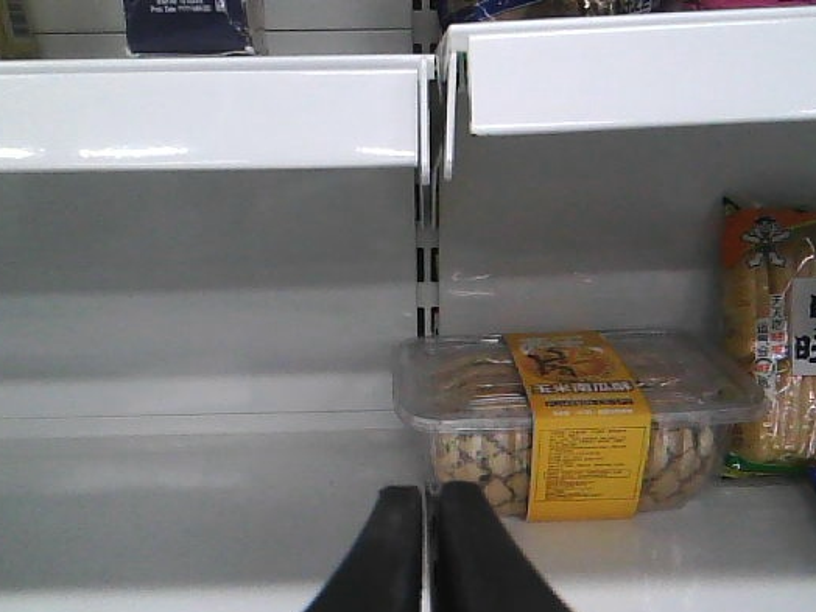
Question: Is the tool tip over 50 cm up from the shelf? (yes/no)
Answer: No

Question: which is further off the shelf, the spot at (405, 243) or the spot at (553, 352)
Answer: The spot at (405, 243) is higher.

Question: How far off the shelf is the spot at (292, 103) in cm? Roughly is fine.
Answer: Its height is 29 cm.

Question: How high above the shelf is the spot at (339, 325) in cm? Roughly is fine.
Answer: It's 9 cm up.

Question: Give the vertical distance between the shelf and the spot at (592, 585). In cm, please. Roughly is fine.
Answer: Its height is 0 cm.

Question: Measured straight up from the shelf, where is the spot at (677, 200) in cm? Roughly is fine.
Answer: It's 19 cm up.

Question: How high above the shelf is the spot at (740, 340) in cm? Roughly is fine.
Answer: Its height is 9 cm.

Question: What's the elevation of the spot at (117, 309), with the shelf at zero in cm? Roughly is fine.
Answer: It's 11 cm up.

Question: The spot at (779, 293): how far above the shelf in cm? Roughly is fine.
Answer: It's 13 cm up.

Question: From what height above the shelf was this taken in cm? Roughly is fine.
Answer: It's 30 cm up.

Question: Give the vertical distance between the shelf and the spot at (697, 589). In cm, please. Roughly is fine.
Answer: It's 0 cm up.

